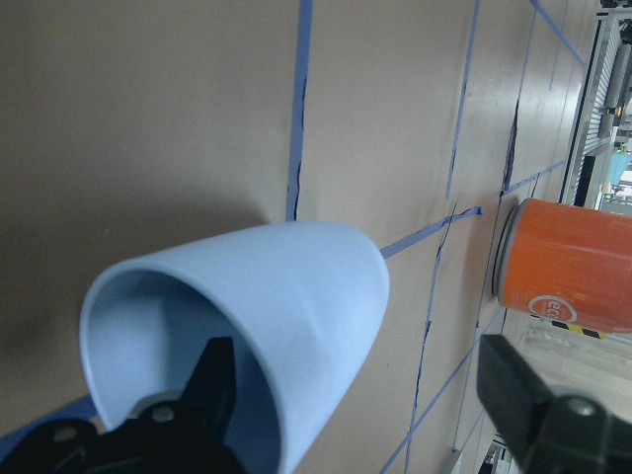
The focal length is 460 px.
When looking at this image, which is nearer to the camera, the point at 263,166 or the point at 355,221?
the point at 263,166

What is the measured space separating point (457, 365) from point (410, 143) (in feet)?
1.336

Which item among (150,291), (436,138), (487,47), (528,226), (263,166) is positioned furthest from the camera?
(528,226)

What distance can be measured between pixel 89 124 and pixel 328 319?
0.092m

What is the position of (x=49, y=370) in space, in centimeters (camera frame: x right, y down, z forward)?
(-8.5, 4.2, 14.3)

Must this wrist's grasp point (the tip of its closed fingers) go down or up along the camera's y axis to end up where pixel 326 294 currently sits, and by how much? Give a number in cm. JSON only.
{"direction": "up", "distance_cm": 2.0}

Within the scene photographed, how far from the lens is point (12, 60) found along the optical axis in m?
0.116

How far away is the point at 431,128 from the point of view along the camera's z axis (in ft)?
1.190

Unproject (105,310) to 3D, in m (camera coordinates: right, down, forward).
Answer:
(-0.071, 0.024, 0.150)

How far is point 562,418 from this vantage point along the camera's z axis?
97 mm

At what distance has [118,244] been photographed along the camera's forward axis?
0.153m

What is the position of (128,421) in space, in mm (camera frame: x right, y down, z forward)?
(-42, 40, 100)

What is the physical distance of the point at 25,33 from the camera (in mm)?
117

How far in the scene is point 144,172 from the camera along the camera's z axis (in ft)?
0.511

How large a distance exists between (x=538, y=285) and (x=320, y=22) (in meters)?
0.573

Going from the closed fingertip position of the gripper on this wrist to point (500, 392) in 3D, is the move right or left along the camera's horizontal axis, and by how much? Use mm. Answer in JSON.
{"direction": "right", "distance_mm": 37}

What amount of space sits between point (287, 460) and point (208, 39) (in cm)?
14.0

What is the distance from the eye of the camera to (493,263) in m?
0.684

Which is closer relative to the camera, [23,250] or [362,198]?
[23,250]

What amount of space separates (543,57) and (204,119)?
0.647 m

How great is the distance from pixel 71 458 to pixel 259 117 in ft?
0.473

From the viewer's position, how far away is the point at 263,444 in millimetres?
151

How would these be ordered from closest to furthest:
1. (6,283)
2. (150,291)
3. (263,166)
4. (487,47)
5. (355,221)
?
1. (6,283)
2. (150,291)
3. (263,166)
4. (355,221)
5. (487,47)

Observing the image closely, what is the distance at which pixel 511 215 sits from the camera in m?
0.700

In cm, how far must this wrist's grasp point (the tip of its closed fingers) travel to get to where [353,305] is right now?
1.5

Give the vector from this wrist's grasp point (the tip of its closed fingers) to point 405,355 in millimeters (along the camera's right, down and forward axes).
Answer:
(65, 75, 275)

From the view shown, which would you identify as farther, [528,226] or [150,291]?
[528,226]
